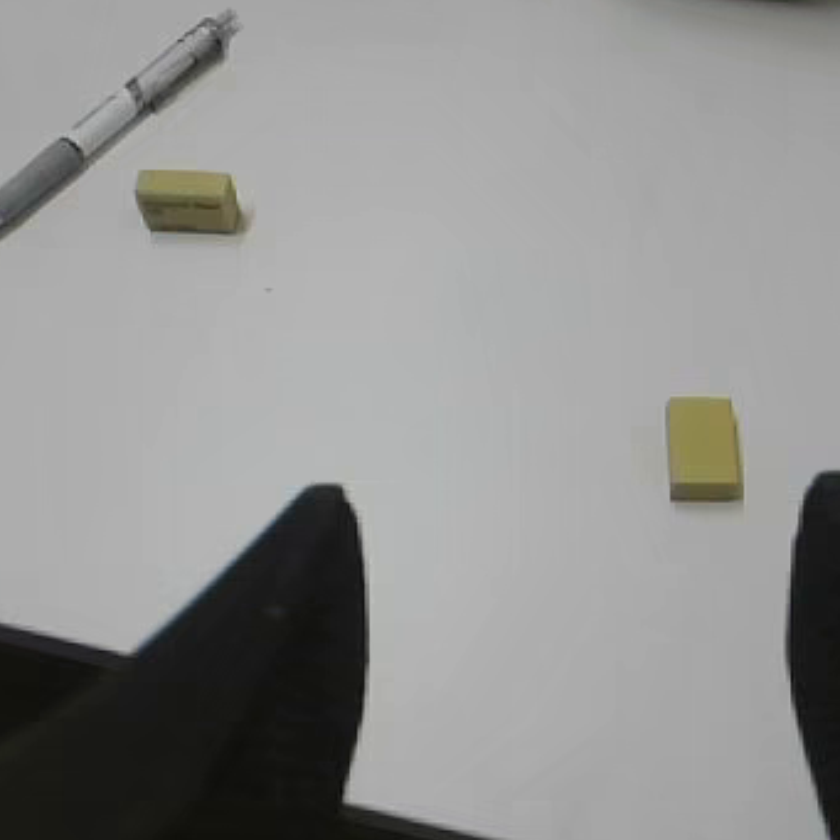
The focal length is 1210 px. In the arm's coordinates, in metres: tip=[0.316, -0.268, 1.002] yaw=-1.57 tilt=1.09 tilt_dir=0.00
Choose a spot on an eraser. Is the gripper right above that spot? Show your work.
Eraser: at (700, 452)
Where the gripper would land: below the picture
Error right in the picture ≈ 0.041 m
Error up in the picture ≈ 0.144 m
Picture right, in the arm's axes = (cos(yaw), sin(yaw)) = (cos(-1.57), sin(-1.57)) = (0.001, -1.000)
Picture up, in the arm's axes = (-sin(yaw), cos(yaw)) = (1.000, 0.001)
Move = error right × picture right + error up × picture up = 0.041 × (0.001, -1.000) + 0.144 × (1.000, 0.001) = (0.144, -0.041) m
Goal = tip + move = (0.316, -0.268) + (0.144, -0.041) = (0.460, -0.309) m
Length of the move = √(0.144² + (-0.041)²) = 0.150 m
Lined up (within 0.02 m)? 0.150 ≥ 0.02, so no
